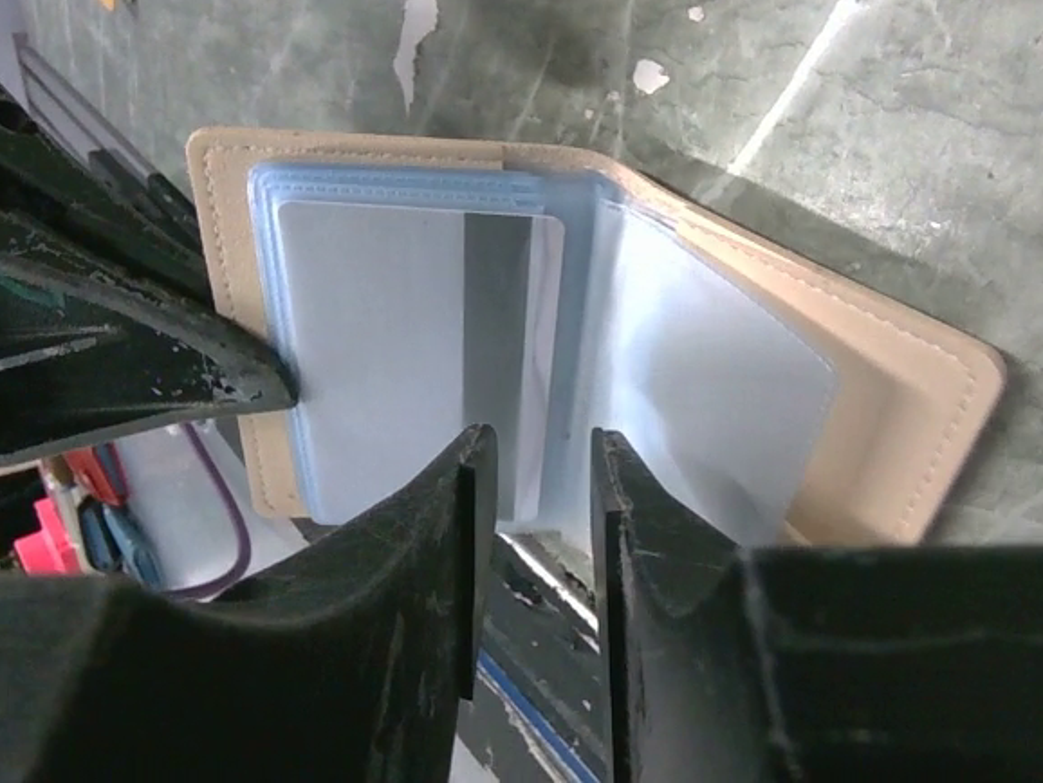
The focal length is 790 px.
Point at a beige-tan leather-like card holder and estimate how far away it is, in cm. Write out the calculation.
Position in the image: (477, 282)
Edge pixels: (246, 328), (1003, 372)
Apparent size = √((1003 - 246)² + (372 - 328)²) = 758 px
Real size ≈ 14.2 cm
Distance from the camera = focal length × real size / apparent size = 790 × 14.2 / 758 = 14.8 cm
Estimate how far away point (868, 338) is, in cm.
12.6
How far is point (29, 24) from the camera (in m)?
0.548
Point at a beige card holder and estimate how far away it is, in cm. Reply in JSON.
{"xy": [923, 377], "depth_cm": 12.1}
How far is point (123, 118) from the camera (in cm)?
43.2
